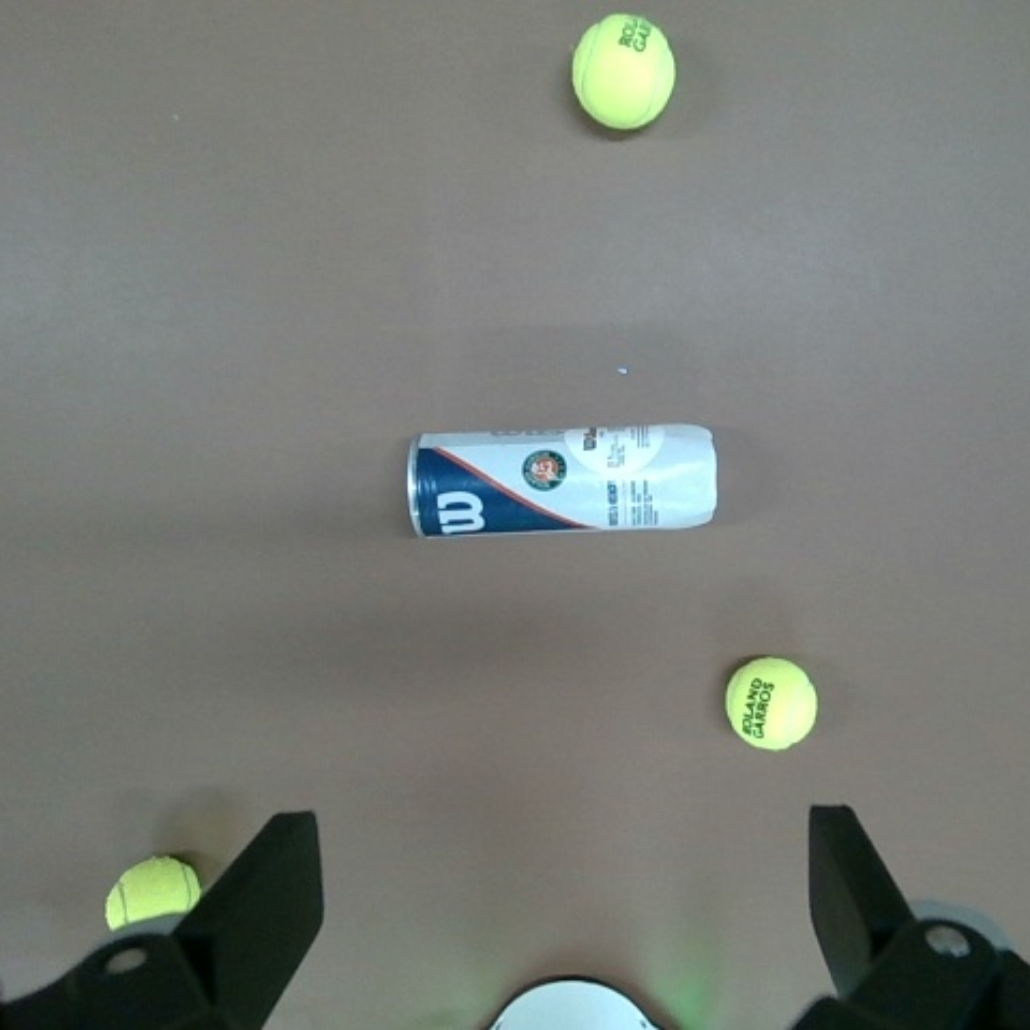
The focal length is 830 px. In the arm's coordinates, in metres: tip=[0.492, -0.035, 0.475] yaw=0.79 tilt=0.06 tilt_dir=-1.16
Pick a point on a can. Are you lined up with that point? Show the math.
Can: at (599, 477)
Where the gripper would land: (611, 504)
Gap right in the picture ≈ -0.008 m
Gap up in the picture ≈ 0.019 m
Picture right, in the arm's axes = (cos(yaw), sin(yaw)) = (cos(0.79), sin(0.79)) = (0.704, 0.710)
Picture up, in the arm's axes = (-sin(yaw), cos(yaw)) = (-0.710, 0.704)
Move = gap right * picture right + gap up * picture up = -0.008 * (0.704, 0.710) + 0.019 * (-0.710, 0.704) = (-0.019, 0.008) m
Goal = tip + move = (0.492, -0.035) + (-0.019, 0.008) = (0.473, -0.027) m
Length of the move = sqrt((-0.019)^2 + 0.008^2) = 0.021 m
Lined up (within 0.02 m)? 0.021 >= 0.02, so no
